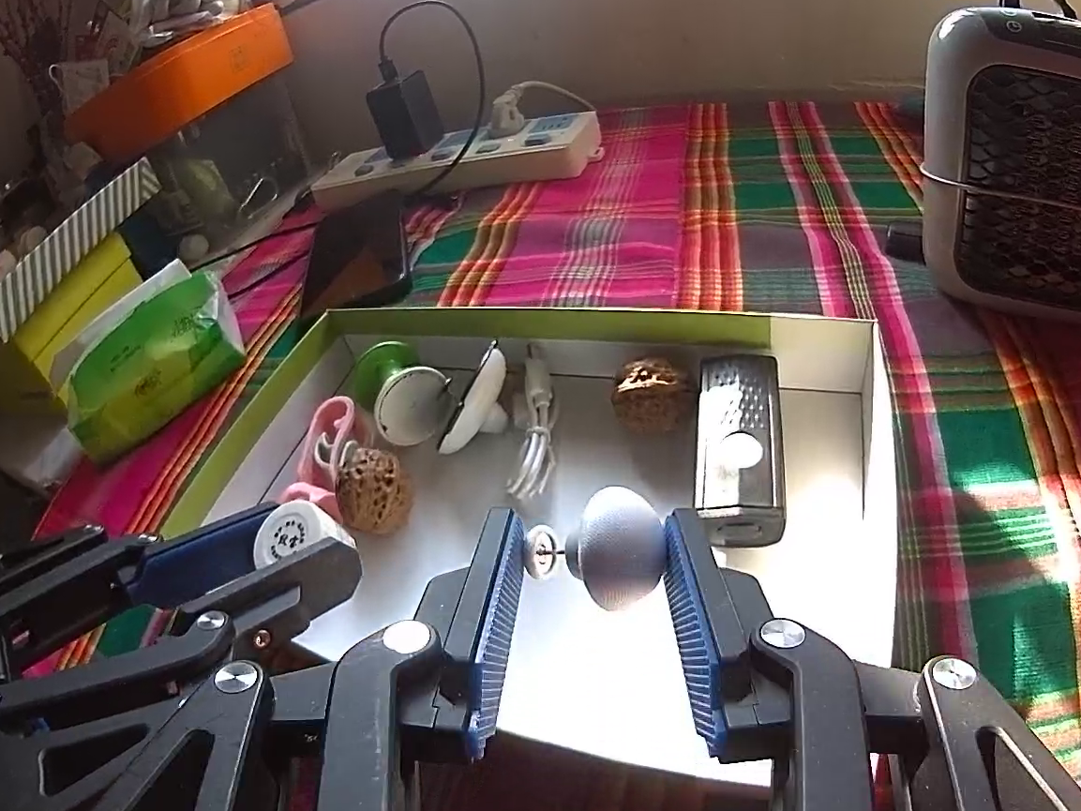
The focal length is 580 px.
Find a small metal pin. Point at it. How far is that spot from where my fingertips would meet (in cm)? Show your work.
Where the fingertips would meet: at (592, 540), depth ≈ 12.9 cm
Small metal pin: at (615, 561), depth ≈ 10.6 cm
Ahead = object depth - fingertip depth = 10.6 - 12.9 = -2.3 cm
Right of the fingertips ≈ 0.4 cm
Down from the fingertips ≈ -0.2 cm
Straight-line distance = sqrt(ahead^2 + right^2 + down^2) = sqrt((-2.3)^2 + 0.4^2 + (-0.2)^2) = 2.3 cm
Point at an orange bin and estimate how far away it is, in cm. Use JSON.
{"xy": [179, 67], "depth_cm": 36.3}
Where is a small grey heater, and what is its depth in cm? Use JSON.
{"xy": [1051, 165], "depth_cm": 15.6}
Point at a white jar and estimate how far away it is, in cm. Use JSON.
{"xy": [292, 537], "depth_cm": 14.3}
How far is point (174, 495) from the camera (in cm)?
24.3
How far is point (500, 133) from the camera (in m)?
0.416
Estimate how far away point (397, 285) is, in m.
0.318
